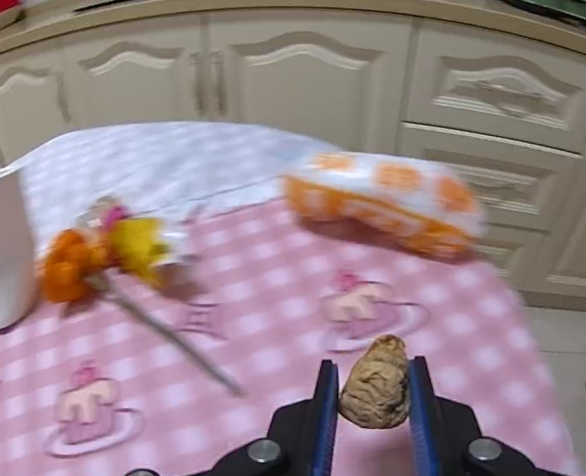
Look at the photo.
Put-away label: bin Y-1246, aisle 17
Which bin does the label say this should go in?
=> Y-1246
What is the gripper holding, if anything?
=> It has a small, wrinkled, tan-brown lump between its two fingers.
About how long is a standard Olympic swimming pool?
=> 50 metres
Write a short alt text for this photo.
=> A gripper above a table with a pink and white checked cloth, with pale kitchen cabinets behind it.
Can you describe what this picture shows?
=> A black gripper with a wrinkled brown object is over a checked tablecloth with cake pictures on it, along with an orange and white package, some artificial-looking flowers on a stem and part of a white container.
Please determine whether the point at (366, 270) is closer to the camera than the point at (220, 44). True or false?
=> true
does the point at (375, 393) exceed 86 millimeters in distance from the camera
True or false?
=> true
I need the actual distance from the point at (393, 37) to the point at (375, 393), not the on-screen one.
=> 715 millimeters
